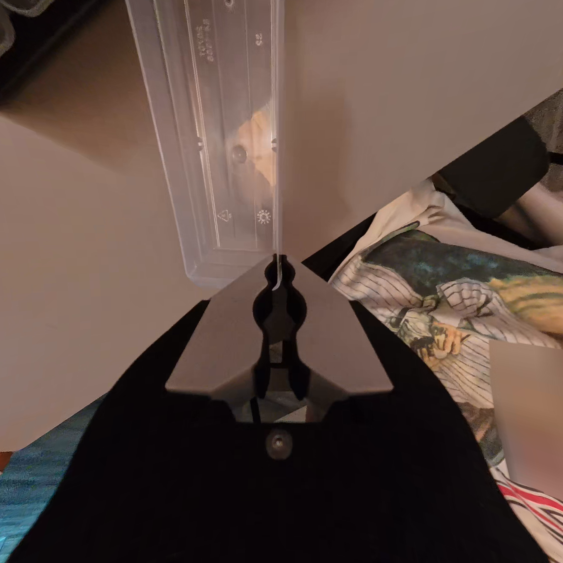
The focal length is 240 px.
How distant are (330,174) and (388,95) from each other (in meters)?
0.07

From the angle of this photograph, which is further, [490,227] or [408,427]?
[490,227]

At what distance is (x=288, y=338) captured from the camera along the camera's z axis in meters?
0.50

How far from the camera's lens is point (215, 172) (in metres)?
0.17

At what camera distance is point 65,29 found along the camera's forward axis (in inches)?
5.11

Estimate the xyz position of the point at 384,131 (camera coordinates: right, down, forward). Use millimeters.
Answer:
(95, -138, 217)

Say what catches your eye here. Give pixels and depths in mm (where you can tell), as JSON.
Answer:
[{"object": "clear plastic drawer", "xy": [219, 131]}, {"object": "beige table", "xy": [76, 228], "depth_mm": 214}]

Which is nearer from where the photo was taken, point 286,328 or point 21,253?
point 21,253

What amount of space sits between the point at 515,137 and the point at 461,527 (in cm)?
40.7

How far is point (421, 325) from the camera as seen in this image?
0.29 meters

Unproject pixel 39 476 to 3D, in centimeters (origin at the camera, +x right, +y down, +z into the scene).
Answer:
(-220.8, 178.5, 215.8)

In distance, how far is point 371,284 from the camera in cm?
35.3

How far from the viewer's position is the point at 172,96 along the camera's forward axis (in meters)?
0.13

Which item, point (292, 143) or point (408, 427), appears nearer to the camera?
point (408, 427)

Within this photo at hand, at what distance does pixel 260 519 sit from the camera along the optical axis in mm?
40

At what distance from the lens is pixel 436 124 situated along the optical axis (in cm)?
22.2

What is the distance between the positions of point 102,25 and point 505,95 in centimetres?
32.4

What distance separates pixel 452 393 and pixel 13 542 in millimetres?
5154
